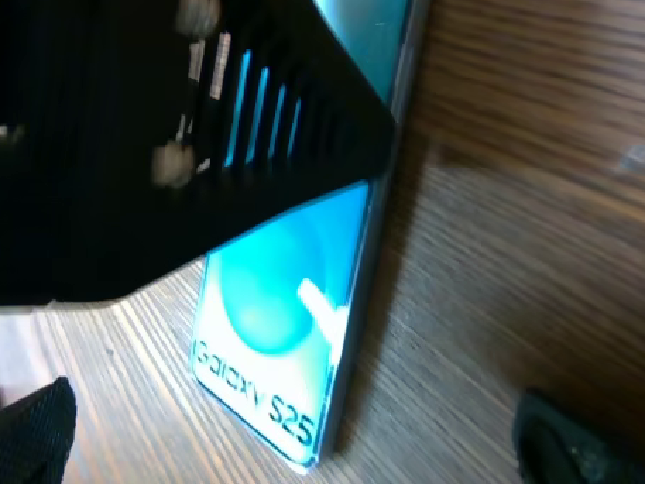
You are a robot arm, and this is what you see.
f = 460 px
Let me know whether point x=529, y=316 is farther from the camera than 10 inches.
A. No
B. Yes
A

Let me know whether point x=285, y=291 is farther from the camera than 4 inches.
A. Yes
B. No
A

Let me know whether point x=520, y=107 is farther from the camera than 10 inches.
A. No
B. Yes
A

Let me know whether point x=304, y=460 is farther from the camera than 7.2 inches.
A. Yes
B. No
B

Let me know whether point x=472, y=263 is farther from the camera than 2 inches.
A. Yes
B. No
A

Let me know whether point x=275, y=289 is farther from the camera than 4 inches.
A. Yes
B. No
A

